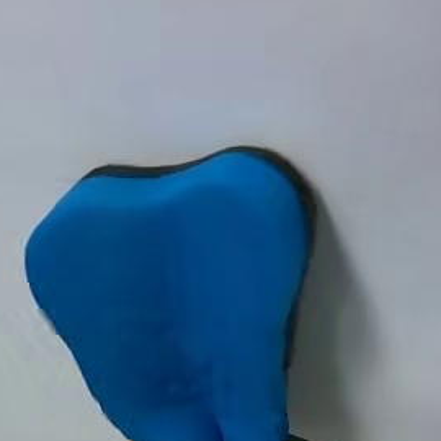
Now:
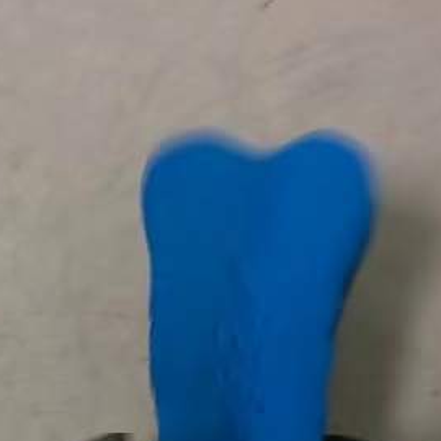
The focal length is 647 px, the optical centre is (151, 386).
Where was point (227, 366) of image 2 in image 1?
moved
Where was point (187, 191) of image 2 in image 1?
moved
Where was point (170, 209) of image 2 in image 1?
moved
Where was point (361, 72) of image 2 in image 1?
out of view
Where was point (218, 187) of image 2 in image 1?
moved
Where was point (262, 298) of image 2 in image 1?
moved
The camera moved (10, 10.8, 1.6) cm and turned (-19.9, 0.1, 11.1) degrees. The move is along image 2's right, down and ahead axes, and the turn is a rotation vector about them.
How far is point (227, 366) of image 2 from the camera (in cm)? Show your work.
In image 1: it moved, so can't triangulate
Depth by eye: about 8.7 cm
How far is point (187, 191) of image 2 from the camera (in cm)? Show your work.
In image 1: it moved, so can't triangulate
Depth by eye: about 8.9 cm
